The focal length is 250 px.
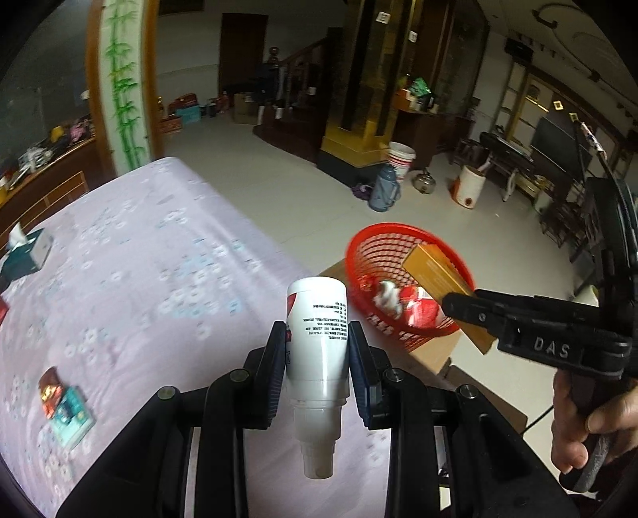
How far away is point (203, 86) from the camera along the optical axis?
10.497ft

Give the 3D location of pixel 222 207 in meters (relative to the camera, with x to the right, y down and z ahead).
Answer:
(-0.176, -0.106, 0.422)

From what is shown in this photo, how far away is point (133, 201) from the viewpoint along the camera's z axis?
0.421 meters

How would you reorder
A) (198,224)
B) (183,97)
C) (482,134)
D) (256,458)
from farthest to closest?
(183,97) → (482,134) → (198,224) → (256,458)

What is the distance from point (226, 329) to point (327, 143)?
6.819 feet

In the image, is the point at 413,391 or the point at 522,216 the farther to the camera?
the point at 522,216

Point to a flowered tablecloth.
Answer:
[152, 255]

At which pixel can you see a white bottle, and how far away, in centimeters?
[316,339], 10.3 centimeters

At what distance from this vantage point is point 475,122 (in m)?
3.448

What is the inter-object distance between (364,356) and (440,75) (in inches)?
126.15

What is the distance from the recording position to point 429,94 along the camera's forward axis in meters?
1.714

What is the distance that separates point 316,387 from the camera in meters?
0.094

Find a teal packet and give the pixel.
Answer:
(72, 414)

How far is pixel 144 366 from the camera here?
0.214 metres

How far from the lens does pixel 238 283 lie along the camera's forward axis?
0.312 meters

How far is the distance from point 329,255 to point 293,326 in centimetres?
135.8

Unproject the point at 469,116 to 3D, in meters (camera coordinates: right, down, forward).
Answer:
(2.854, -2.797, 3.338)

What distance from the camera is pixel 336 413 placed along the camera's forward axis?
9.4cm

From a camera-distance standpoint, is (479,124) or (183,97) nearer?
(183,97)

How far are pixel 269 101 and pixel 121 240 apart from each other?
318.5 centimetres
